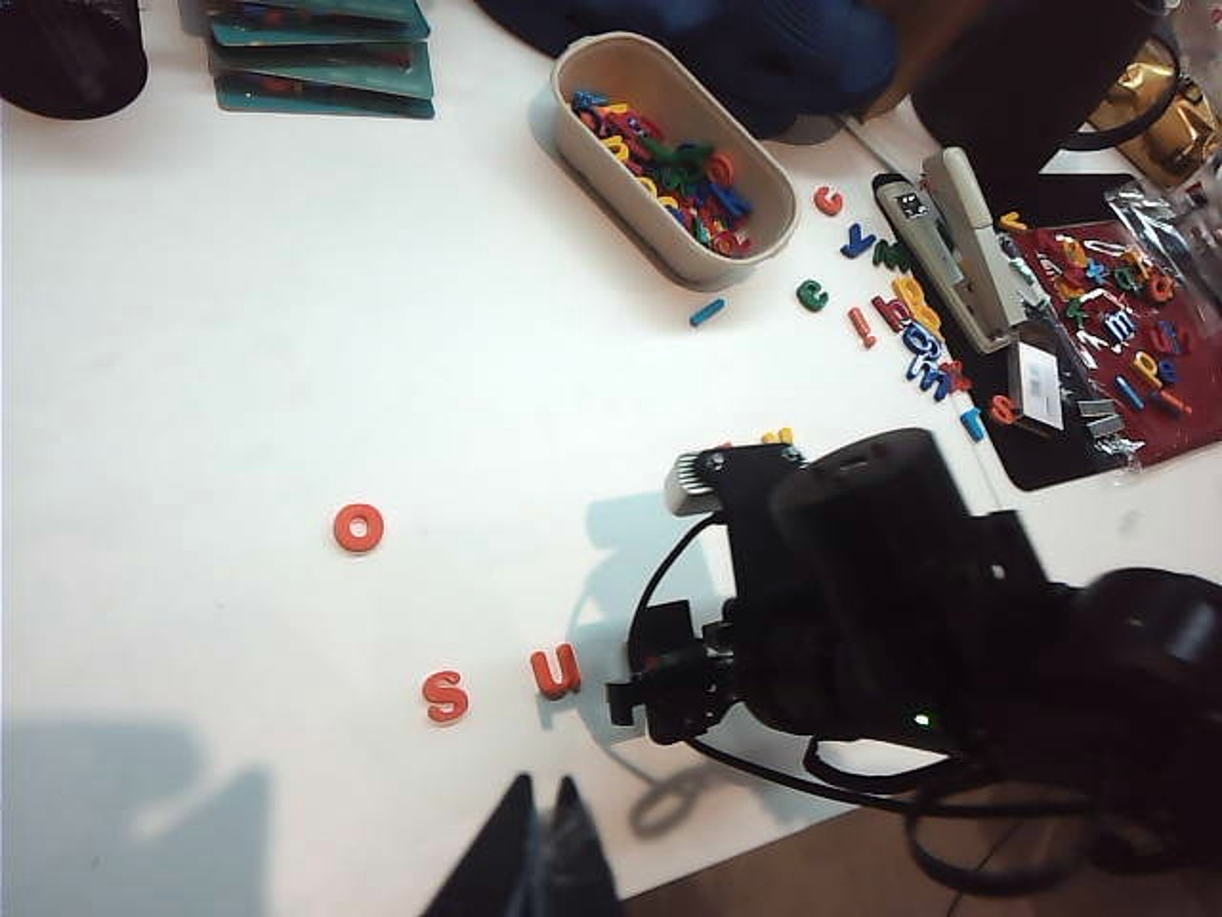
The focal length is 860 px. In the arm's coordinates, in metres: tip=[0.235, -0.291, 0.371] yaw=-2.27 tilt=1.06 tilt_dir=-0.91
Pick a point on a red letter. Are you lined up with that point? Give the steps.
Red letter: at (440, 688)
Going straight down, the gripper lands at: (314, 911)
Offset right in the image: about 0.039 m
Offset up in the image: about 0.098 m
Image right, in the arm's axes = (cos(yaw), sin(yaw)) = (cos(-2.27), sin(-2.27)) = (-0.644, -0.765)
Image up, in the arm's axes = (-sin(yaw), cos(yaw)) = (0.765, -0.644)
Move = offset right * image right + offset up * image up = 0.039 * (-0.644, -0.765) + 0.098 * (0.765, -0.644) = (0.050, -0.093) m
Target = tip + move = (0.235, -0.291) + (0.050, -0.093) = (0.285, -0.384) m
Distance to move = sqrt(0.050^2 + (-0.093)^2) = 0.106 m
Lined up (within 0.02 m)? 0.106 >= 0.02, so no
